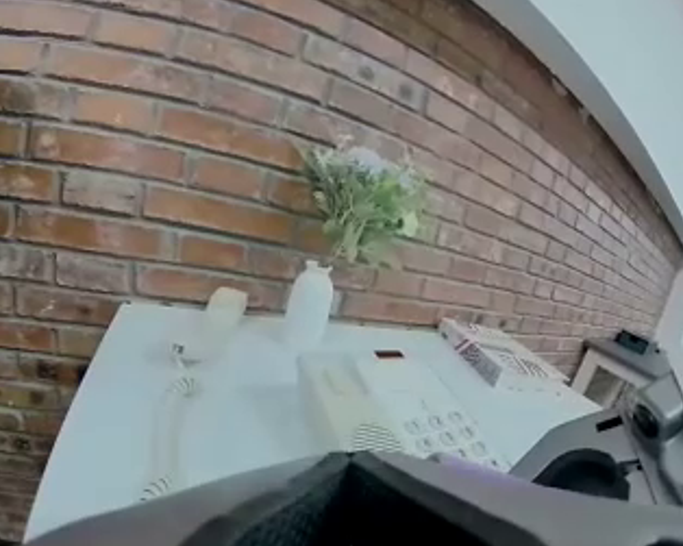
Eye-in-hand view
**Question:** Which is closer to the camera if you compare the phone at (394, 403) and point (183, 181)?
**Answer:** The phone at (394, 403)

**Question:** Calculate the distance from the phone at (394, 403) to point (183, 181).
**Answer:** 42 cm

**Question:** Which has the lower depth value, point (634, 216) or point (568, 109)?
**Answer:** Point (568, 109)

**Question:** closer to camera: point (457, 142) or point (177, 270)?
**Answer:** Point (177, 270)

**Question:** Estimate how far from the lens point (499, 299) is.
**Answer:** 83 cm

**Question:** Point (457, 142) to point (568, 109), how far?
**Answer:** 46 cm

